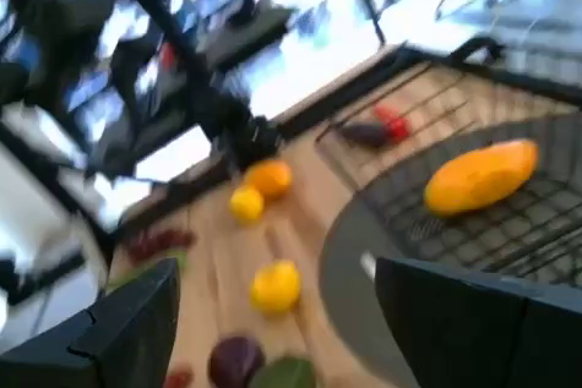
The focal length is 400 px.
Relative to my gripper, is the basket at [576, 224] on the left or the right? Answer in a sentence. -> Horizontally, the basket at [576, 224] is offset from the gripper to the right.
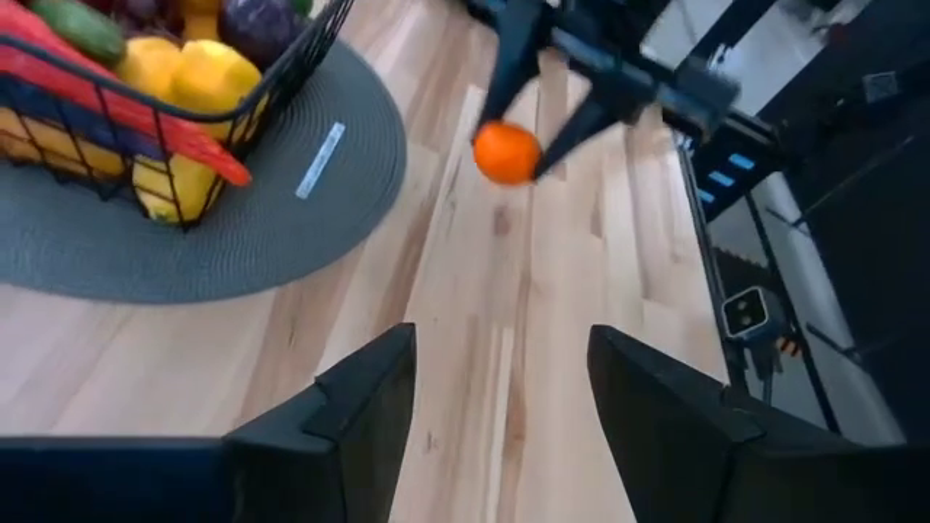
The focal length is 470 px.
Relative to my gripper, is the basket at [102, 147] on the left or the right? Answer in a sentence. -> Horizontally, the basket at [102, 147] is offset from the gripper to the left.
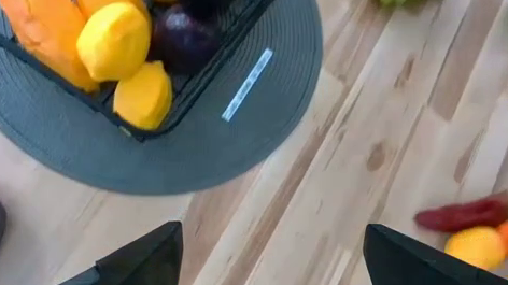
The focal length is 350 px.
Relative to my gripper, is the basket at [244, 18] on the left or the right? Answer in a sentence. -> Horizontally, the basket at [244, 18] is offset from the gripper to the left.
